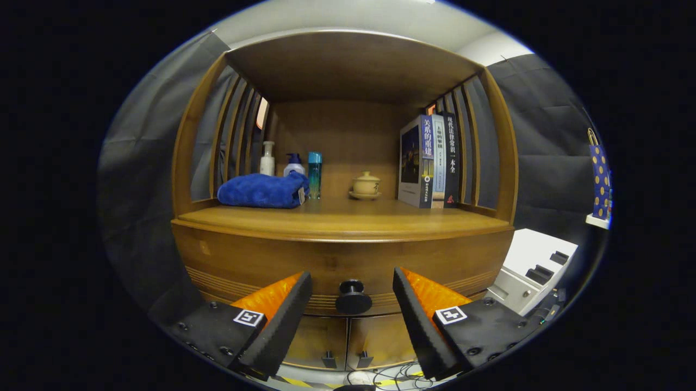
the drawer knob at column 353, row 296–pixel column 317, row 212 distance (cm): 18.3
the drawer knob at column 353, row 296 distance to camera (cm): 17.7
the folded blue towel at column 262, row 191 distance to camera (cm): 31.5
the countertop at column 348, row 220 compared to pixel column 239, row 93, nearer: countertop at column 348, row 220
